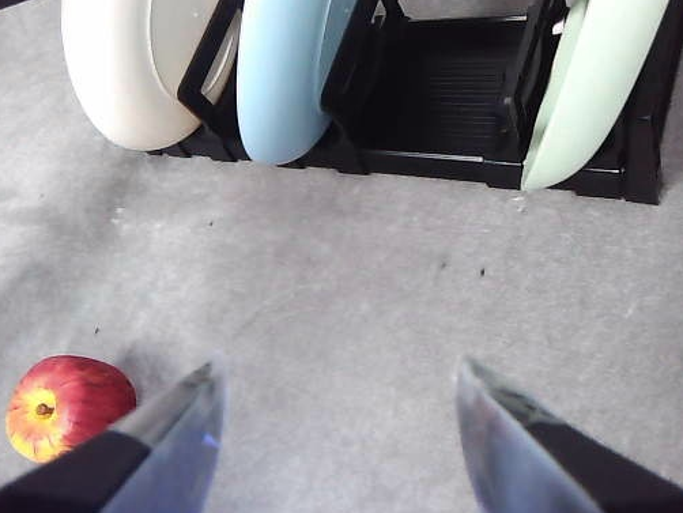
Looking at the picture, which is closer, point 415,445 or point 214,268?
point 415,445

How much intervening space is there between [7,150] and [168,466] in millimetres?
654

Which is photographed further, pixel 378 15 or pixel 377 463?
pixel 378 15

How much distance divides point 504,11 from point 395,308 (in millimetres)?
222

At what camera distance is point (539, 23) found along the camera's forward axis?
32.5cm

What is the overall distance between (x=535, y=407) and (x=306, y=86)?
0.249 meters

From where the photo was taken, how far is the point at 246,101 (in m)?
0.301

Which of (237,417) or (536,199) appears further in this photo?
(237,417)

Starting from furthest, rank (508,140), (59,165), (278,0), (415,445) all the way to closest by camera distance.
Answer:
(59,165) → (508,140) → (415,445) → (278,0)

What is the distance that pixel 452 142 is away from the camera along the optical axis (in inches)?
15.50

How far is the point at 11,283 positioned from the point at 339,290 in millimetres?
334

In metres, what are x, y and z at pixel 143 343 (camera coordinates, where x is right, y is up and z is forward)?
(-0.145, -0.064, 0.452)

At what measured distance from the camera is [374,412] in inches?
13.78

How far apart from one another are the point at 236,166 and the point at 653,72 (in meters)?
0.309

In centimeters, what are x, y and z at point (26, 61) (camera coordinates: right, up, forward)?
(-36.0, 22.3, 70.6)

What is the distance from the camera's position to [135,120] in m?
0.394

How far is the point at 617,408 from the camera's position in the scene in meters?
0.296

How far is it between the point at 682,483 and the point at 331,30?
276 mm

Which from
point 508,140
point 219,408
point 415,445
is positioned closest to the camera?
point 219,408

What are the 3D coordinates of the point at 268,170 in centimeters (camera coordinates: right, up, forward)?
(-5.5, 6.5, 46.6)

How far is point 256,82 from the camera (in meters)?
0.294

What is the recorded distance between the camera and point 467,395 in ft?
0.394

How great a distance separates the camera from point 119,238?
51.1 cm
